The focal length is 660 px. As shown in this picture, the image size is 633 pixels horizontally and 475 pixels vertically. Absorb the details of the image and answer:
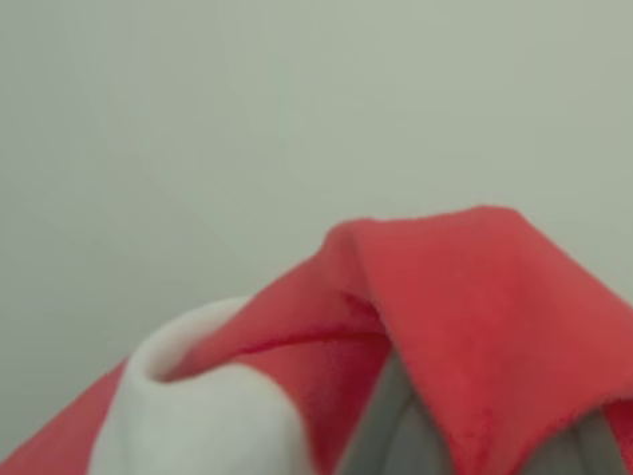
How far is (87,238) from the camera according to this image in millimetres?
675

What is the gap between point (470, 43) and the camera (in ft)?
2.07

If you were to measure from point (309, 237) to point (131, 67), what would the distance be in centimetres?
22.9

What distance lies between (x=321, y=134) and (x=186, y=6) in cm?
16.3

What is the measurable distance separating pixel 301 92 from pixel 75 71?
19.2 cm

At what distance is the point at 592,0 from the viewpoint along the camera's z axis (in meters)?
0.63

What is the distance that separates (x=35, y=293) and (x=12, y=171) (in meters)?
0.12

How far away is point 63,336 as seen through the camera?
715 millimetres

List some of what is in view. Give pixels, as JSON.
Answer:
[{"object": "jersey", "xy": [465, 304]}]

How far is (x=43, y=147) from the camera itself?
2.090 ft

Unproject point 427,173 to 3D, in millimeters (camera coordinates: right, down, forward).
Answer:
(115, -66, 681)

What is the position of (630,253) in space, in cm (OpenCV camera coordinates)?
(37.7, 2.1, 75.1)

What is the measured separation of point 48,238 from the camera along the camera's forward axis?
672 mm

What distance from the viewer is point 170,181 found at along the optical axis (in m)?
0.66

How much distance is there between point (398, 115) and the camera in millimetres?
655
